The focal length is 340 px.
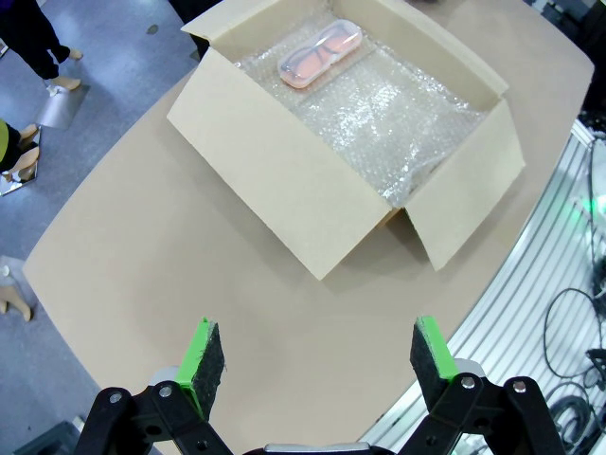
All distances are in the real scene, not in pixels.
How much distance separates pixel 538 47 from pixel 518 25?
71 mm

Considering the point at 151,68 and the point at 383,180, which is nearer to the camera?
the point at 383,180

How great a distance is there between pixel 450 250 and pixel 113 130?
1.672 metres

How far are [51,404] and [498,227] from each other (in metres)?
1.915

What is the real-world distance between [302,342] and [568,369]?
0.626 m

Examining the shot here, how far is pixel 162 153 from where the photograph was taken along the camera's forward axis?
0.508 m

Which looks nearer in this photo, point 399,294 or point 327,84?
point 399,294

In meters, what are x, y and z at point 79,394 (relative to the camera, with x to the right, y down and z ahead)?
(-1.039, 0.752, 1.228)

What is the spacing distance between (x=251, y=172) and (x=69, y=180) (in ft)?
5.010

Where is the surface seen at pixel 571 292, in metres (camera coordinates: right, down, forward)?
(0.605, 0.134, 0.595)

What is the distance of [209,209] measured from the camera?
1.600 ft

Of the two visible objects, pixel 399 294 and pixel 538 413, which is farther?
pixel 399 294

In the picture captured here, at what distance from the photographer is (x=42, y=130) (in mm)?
1529

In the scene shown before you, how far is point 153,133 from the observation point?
51.7cm

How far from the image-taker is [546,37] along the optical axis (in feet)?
1.844

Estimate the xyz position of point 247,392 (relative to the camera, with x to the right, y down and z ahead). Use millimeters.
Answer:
(-76, 221, 436)

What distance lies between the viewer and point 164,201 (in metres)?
0.492

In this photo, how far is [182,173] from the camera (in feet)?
1.640

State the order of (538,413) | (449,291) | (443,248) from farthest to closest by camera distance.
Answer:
(449,291) → (443,248) → (538,413)

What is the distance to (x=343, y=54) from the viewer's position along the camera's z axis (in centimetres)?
51.1

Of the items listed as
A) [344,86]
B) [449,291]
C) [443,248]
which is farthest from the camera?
[344,86]

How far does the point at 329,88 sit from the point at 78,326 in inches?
21.83

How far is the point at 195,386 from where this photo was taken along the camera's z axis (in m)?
0.101
